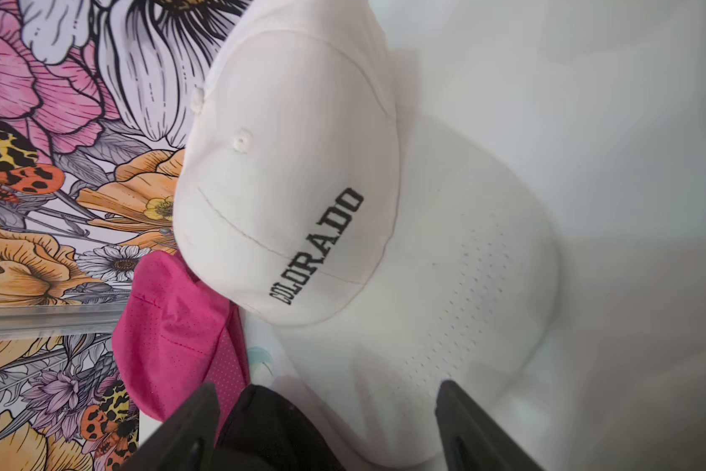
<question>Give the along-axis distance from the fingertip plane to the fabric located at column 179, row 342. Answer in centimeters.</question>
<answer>About 12.1 centimetres</answer>
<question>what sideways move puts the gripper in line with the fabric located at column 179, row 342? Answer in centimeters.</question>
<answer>13.4 centimetres to the left</answer>
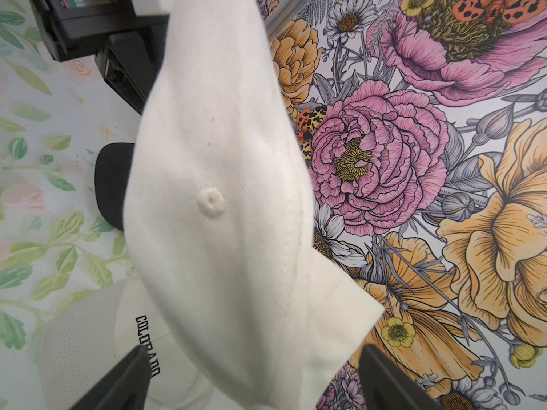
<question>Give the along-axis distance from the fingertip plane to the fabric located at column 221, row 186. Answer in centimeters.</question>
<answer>About 2.5 centimetres</answer>
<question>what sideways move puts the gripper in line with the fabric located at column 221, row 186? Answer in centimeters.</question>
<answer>1.4 centimetres to the left</answer>
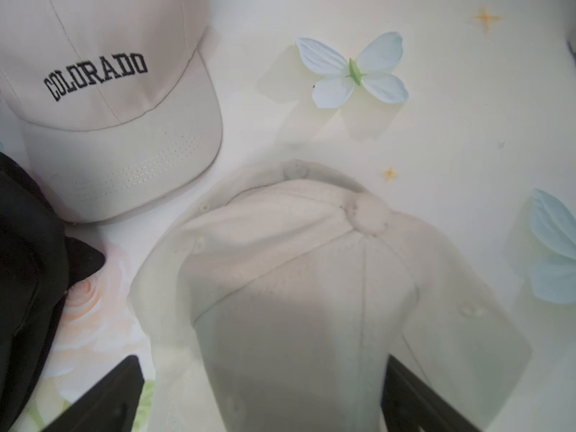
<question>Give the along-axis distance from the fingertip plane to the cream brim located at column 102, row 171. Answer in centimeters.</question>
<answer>About 14.5 centimetres</answer>
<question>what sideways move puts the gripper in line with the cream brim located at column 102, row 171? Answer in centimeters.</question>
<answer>13.8 centimetres to the left</answer>
